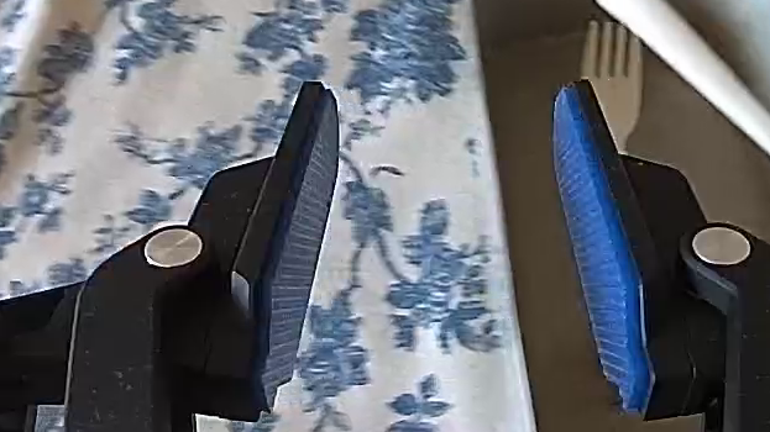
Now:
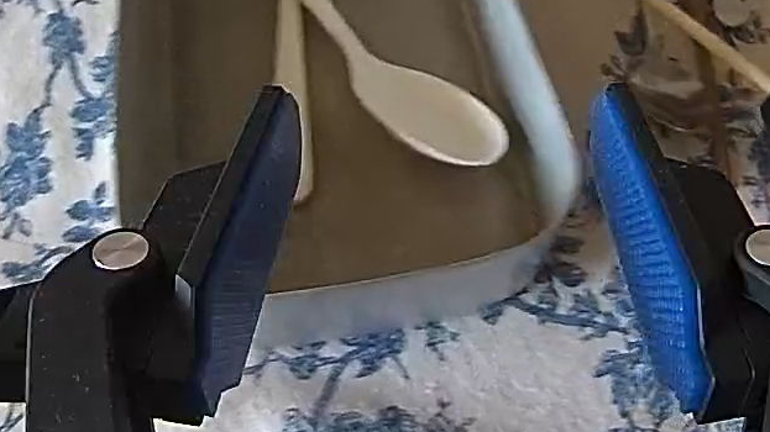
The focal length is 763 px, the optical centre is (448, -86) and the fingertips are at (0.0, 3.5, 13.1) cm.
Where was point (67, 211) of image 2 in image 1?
[389, 405]
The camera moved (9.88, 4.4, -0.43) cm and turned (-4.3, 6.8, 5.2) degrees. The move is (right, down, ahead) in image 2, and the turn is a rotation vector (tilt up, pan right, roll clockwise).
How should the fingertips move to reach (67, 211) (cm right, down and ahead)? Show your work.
Match in image 1: (389, 405)
Lens distortion: too large to triangulate
Depth by eye: about 22.0 cm
Right of the camera: about -12.9 cm
Down from the camera: about 10.0 cm
Offset = (right, down, depth) - fingertips = (-12.9, 10.0, 22.0) - (0.0, 3.5, 13.1) = (-12.9, 6.5, 8.9) cm
Would closing now pinch that exact spot? no
